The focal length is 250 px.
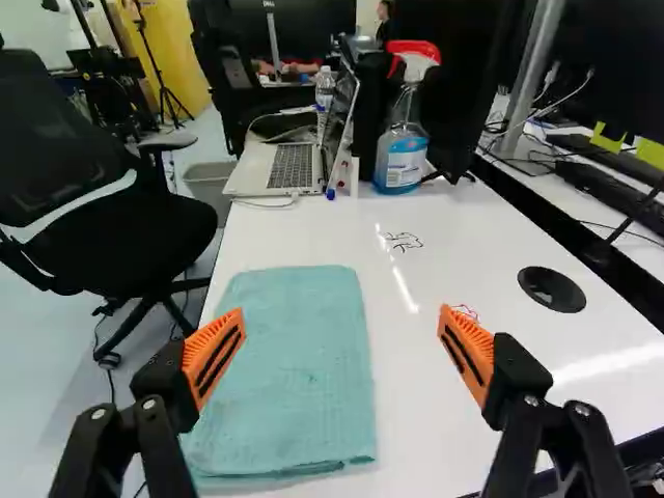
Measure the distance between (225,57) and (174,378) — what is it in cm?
119.4

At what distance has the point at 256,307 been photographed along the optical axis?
320mm

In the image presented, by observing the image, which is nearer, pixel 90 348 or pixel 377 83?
pixel 377 83

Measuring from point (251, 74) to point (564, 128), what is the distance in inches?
49.09

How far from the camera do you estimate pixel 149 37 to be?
265.1 cm

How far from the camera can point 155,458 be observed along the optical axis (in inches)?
3.31

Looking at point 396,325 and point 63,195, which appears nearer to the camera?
point 396,325

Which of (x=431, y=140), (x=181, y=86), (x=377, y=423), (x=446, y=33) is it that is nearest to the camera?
(x=377, y=423)

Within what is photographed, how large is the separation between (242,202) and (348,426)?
47.2 cm

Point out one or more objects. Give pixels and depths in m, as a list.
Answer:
- tabletop [446, 425]: 0.236 m
- spray bottle [402, 145]: 0.495 m
- black scribble [403, 241]: 0.449 m
- laptop [285, 166]: 0.645 m
- green towel [285, 363]: 0.268 m

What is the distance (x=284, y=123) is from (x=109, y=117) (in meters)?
3.180

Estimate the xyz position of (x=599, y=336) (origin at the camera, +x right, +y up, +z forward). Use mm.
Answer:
(329, -100, 309)

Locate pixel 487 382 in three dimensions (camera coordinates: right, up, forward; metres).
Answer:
(0.071, -0.060, 0.120)

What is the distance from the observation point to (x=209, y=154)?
2727mm

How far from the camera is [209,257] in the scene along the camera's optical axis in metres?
1.544

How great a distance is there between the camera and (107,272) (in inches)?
26.96

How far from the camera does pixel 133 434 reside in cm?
10.0

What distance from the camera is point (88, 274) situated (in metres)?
0.681
